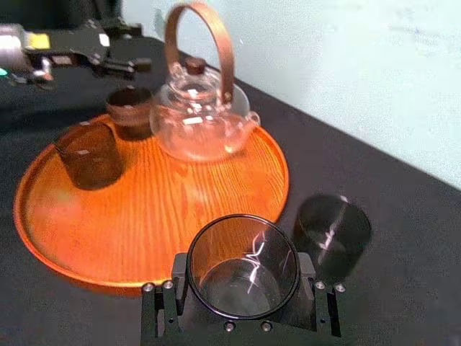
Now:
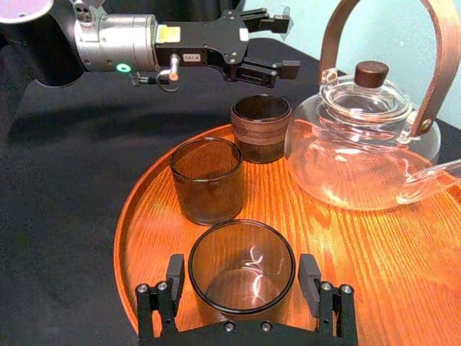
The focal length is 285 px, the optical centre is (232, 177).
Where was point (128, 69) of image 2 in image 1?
[4, 72]
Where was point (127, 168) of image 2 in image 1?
[18, 159]
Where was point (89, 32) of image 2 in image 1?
out of view
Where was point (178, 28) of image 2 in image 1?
[46, 35]
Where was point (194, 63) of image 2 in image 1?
[65, 65]
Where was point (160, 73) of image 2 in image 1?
[34, 74]
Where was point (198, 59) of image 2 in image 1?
[68, 61]
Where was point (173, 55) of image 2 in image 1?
[44, 58]
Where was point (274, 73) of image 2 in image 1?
[131, 69]
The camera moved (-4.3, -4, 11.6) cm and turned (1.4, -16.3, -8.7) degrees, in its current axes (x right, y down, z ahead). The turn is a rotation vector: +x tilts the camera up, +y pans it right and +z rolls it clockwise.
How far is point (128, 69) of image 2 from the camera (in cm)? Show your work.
Match in image 1: (4, 72)
Lens distortion: small
With the camera's turn undone = (4, 72) rotated by (-1.4, 16.3, 8.7) degrees = (130, 72)
Parallax in y = 72 − 69 = 3 px, too small to triangulate
Depth by eye ≈ 31.4 cm
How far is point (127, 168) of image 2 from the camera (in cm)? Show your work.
Match in image 1: (18, 159)
Lens distortion: small
With the camera's turn undone = (18, 159) rotated by (-1.4, 16.3, 8.7) degrees = (129, 146)
Parallax in y = 146 − 168 = -22 px
Pixels from centre = 146 − 177 = -31 px
Depth = (focal length × move down − pixels from centre × move ahead) ÷ parallax = (285 × (-4) − (-31) × 11.6) ÷ (-22) = (-1140 − (-359.6)) ÷ (-22) = -780.4 ÷ (-22) = 35.5 cm
